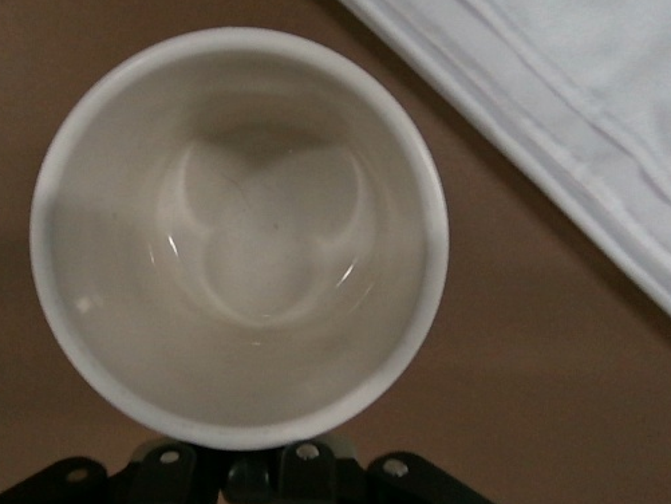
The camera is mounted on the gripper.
> Find the true width of the white mug. Measure in m. Return JSON.
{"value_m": 0.099}
> Guess how far the white mug is from the lens. Measure in m. Return JSON.
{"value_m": 0.194}
